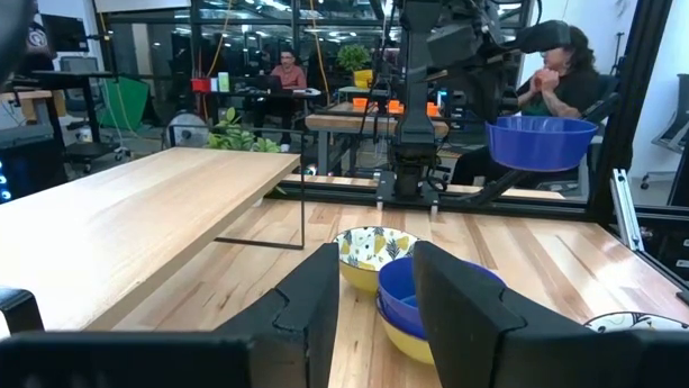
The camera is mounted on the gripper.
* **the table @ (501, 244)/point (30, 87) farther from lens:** Point (30, 87)
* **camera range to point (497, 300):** 6.8cm
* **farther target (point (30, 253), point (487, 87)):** Point (487, 87)
